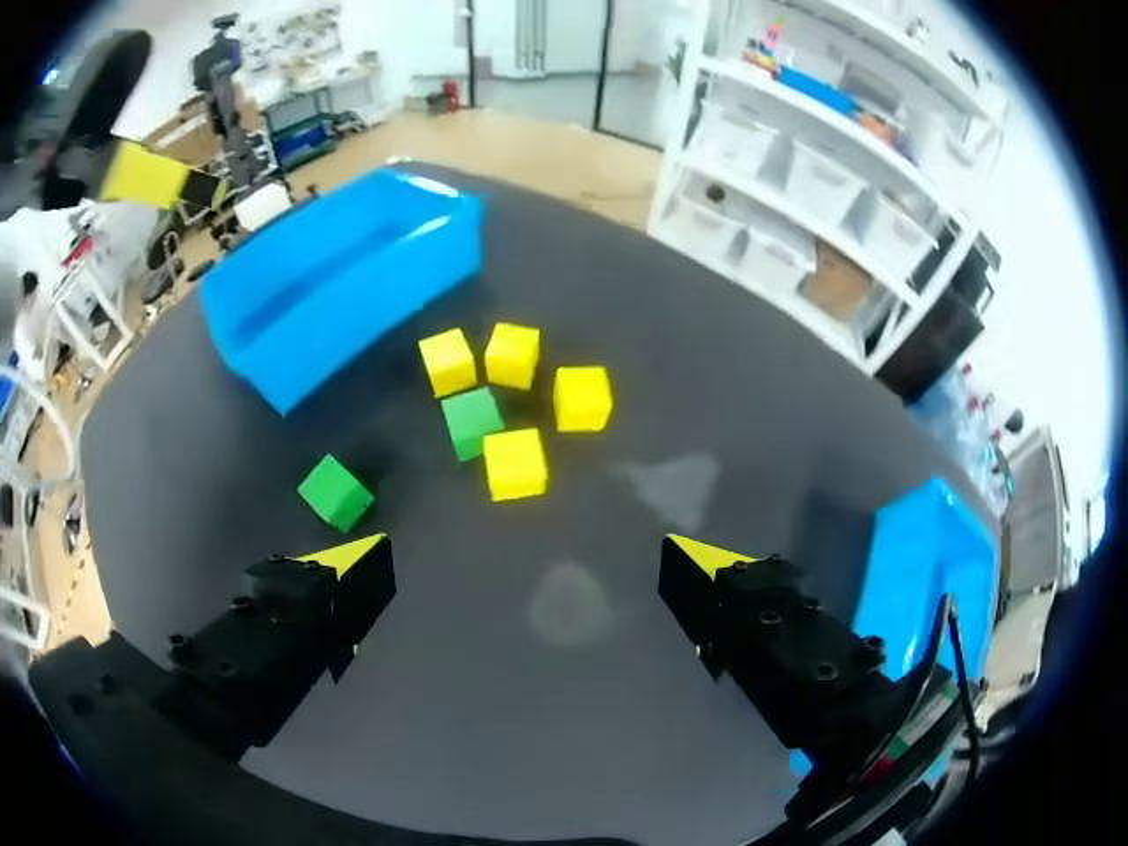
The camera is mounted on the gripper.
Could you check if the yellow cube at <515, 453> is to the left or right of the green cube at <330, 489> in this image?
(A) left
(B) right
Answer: (B) right
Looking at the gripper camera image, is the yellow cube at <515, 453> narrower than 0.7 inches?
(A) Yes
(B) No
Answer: (B) No
